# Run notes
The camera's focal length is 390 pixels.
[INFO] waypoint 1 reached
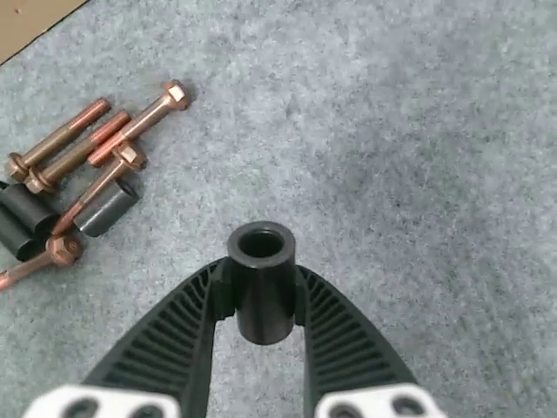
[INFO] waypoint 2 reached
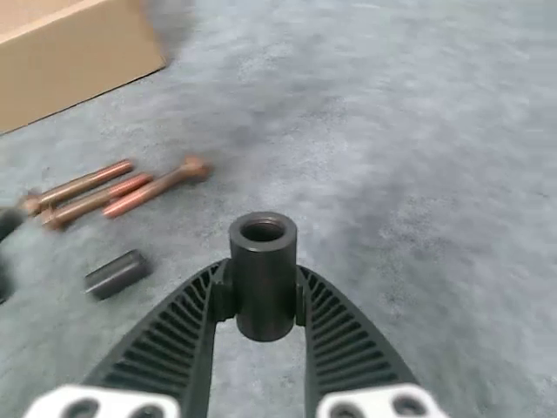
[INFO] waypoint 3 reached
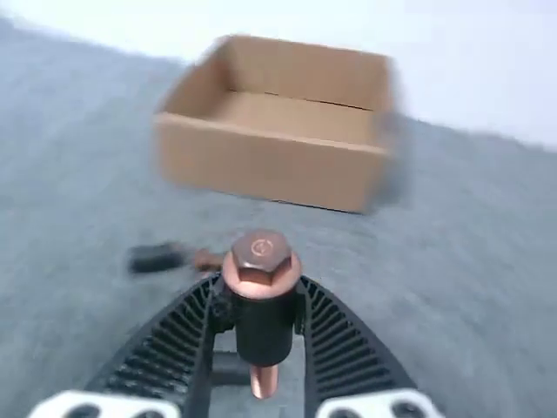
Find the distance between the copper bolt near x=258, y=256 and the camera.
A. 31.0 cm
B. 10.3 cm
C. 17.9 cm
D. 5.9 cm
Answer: B. 10.3 cm
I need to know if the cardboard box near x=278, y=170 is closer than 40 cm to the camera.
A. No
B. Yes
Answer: B. Yes
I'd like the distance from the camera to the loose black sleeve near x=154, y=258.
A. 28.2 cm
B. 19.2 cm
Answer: A. 28.2 cm
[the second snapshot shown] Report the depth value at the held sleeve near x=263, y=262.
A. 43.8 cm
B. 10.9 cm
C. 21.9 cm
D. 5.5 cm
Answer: B. 10.9 cm
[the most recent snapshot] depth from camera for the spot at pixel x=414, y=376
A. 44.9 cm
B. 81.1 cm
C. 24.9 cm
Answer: C. 24.9 cm
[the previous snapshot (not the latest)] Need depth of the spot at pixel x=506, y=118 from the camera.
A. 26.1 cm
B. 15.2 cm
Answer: A. 26.1 cm
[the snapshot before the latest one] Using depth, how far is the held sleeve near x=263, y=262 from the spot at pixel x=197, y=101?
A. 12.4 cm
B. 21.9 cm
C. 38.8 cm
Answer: B. 21.9 cm
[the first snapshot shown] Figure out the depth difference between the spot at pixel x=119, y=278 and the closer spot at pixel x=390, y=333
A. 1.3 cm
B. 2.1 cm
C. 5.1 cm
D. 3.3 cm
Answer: D. 3.3 cm
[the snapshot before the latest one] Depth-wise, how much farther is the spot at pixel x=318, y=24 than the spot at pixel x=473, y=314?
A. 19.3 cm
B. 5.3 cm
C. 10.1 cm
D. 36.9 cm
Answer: C. 10.1 cm
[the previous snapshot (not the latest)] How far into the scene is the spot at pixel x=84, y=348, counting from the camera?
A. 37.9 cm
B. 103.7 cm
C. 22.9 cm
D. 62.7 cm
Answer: C. 22.9 cm
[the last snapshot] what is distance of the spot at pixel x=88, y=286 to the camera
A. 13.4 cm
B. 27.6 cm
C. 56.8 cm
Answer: B. 27.6 cm
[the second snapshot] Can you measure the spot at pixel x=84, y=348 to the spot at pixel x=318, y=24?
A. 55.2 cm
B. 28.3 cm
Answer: B. 28.3 cm
